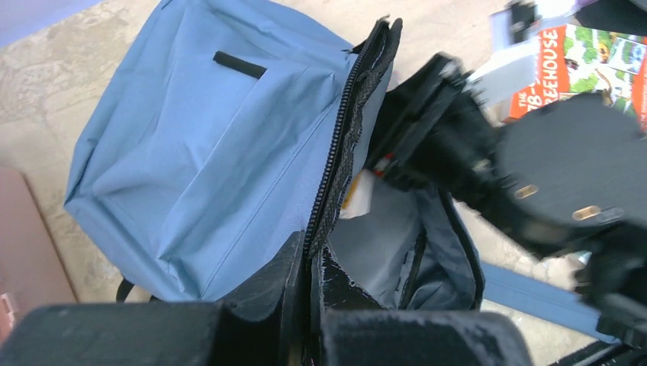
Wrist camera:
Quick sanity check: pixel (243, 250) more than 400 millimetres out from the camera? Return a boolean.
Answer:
false
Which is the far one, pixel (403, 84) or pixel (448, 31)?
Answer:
pixel (448, 31)
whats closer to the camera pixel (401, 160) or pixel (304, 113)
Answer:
pixel (401, 160)
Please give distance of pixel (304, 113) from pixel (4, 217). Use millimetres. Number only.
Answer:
365
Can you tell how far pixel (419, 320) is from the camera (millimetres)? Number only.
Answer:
32
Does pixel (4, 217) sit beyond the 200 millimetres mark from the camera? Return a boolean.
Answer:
true
